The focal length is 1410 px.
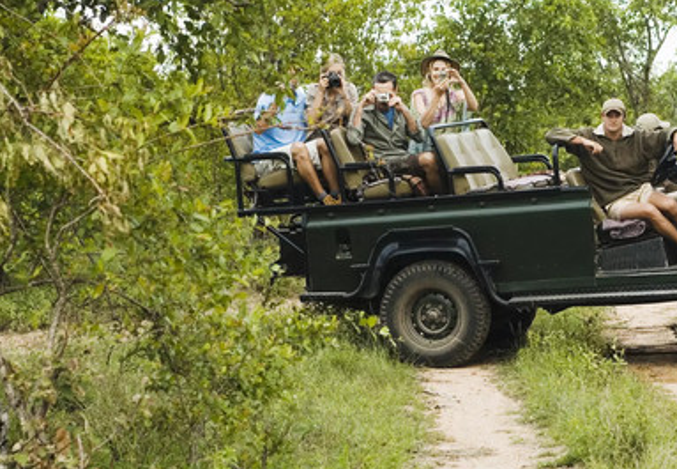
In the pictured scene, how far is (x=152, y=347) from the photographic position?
7333 millimetres

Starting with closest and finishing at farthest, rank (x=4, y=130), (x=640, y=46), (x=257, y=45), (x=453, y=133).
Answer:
(x=4, y=130) < (x=257, y=45) < (x=453, y=133) < (x=640, y=46)

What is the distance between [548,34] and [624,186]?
24.8 ft

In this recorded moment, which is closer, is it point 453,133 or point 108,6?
point 108,6

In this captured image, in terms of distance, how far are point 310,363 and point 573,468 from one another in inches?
141

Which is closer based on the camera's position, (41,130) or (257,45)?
(41,130)

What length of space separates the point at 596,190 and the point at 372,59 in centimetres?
905

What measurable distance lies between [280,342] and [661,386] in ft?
13.9

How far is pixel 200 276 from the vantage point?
6960 mm

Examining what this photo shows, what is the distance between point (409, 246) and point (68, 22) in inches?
235

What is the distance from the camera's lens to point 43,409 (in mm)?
6094

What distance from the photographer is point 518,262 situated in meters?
12.0

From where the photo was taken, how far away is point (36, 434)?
223 inches

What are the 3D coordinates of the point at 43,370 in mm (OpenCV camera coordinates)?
(-1206, 560, 5881)

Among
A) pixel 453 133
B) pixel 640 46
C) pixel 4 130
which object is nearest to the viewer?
pixel 4 130

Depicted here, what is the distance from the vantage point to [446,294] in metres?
12.3

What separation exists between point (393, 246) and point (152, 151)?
6.02m

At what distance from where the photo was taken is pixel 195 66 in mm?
8732

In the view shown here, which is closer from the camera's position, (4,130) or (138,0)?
(4,130)

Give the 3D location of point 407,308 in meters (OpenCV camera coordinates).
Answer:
(0.61, 0.65, 12.39)

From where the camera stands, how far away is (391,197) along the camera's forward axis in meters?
12.3

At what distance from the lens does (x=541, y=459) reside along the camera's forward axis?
841 cm

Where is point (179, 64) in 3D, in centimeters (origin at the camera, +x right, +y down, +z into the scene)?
(-93, -100, 843)
